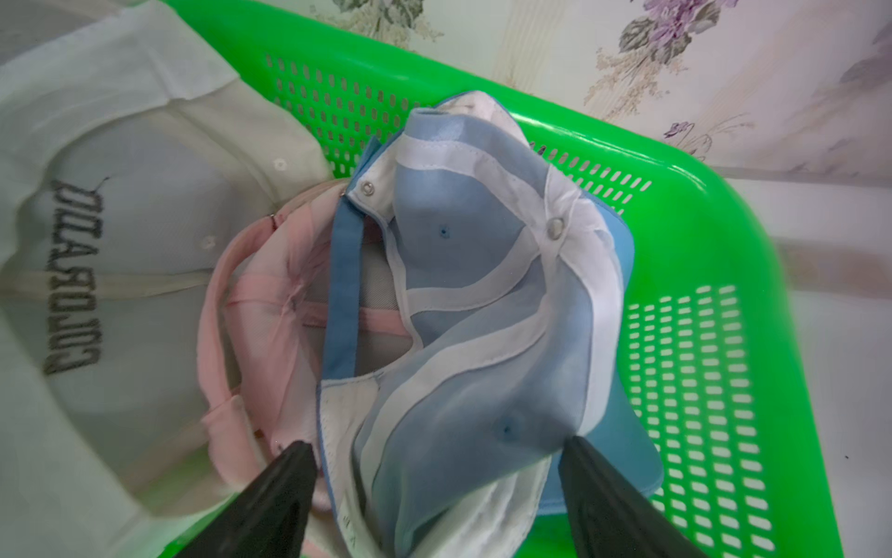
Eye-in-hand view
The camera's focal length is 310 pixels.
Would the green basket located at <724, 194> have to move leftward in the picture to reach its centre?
yes
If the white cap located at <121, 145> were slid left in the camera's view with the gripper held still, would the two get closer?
no
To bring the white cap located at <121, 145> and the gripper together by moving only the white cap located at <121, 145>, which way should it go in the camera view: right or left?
right
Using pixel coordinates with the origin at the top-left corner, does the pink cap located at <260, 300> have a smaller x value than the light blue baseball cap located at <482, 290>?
yes
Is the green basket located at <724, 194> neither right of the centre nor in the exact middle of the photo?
no
